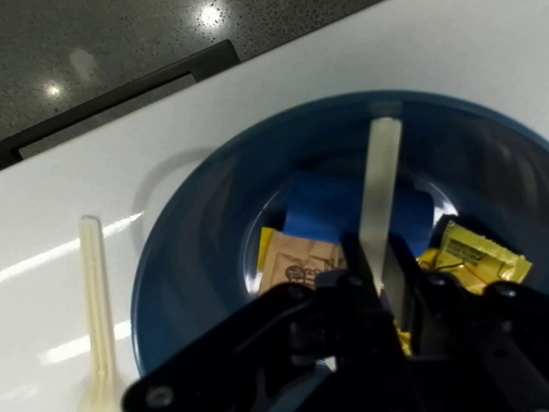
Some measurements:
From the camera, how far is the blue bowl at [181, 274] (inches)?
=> 6.6 in
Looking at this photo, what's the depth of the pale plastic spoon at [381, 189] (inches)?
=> 6.0 in
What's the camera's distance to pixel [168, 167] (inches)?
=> 8.1 in
